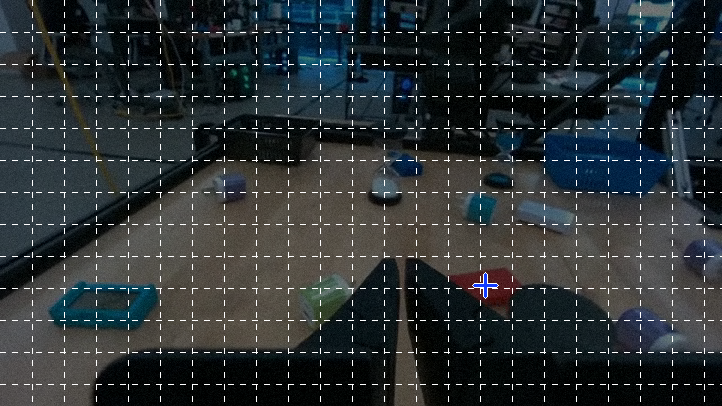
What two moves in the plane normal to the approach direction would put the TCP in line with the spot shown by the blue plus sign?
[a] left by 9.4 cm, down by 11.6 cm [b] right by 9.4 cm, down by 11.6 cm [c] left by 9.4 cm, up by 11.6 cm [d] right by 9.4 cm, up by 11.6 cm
[b]
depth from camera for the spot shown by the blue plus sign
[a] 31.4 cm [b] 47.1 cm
[a]
